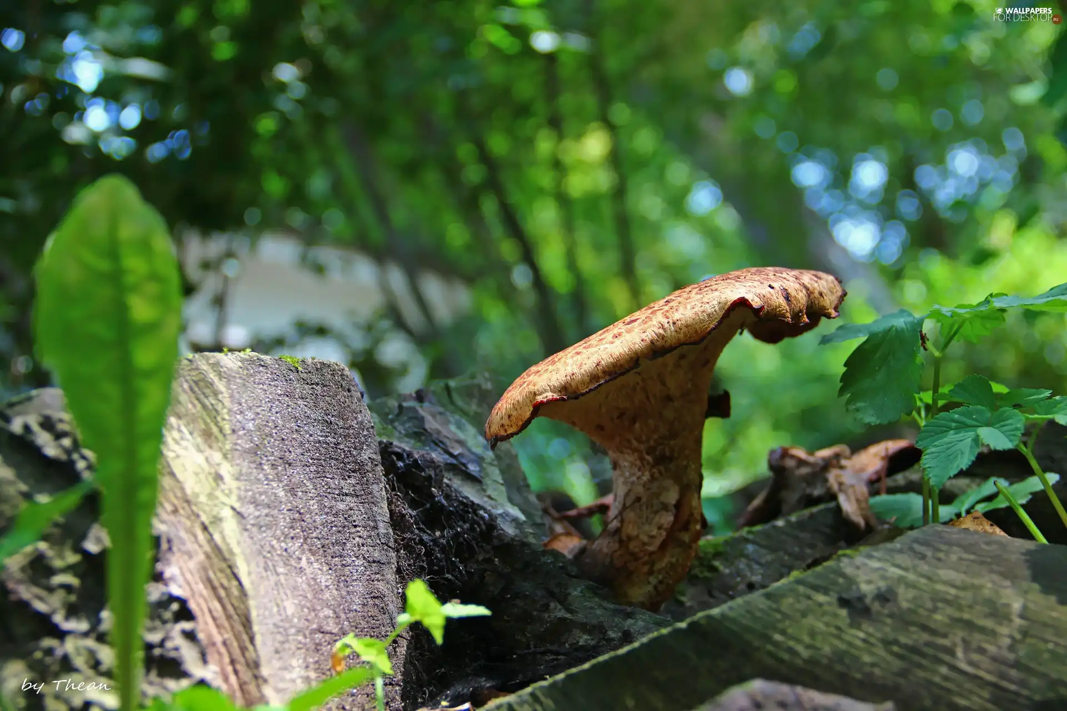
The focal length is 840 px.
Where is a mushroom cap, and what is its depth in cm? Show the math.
Location: (668, 334)
Endpoints: (485, 423), (834, 276)
Span in pixels = sqrt((834 - 485)^2 + (423 - 276)^2) = 379 px
Real span ≈ 12.7 cm
Depth = focal length * real span / span in pixels = 840 * 12.7 / 379 = 28.1 cm
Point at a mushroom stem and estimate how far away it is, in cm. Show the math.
Location: (648, 470)
Endpoints: (635, 605), (663, 357)
Span in pixels = sqrt((663 - 635)^2 + (605 - 357)^2) = 250 px
Real span ≈ 10.1 cm
Depth = focal length * real span / span in pixels = 840 * 10.1 / 250 = 33.9 cm
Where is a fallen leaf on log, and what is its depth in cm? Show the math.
Location: (829, 480)
Endpoints: (742, 516), (917, 456)
Span in pixels = sqrt((917 - 742)^2 + (516 - 456)^2) = 185 px
Real span ≈ 9.3 cm
Depth = focal length * real span / span in pixels = 840 * 9.3 / 185 = 42.2 cm
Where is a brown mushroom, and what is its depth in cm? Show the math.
Location: (658, 411)
Endpoints: (575, 559), (738, 271)
Span in pixels = sqrt((738 - 575)^2 + (559 - 271)^2) = 331 px
Real span ≈ 12.7 cm
Depth = focal length * real span / span in pixels = 840 * 12.7 / 331 = 32.2 cm
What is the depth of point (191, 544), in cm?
22.4
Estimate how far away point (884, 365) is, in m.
0.308
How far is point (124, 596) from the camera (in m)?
0.192
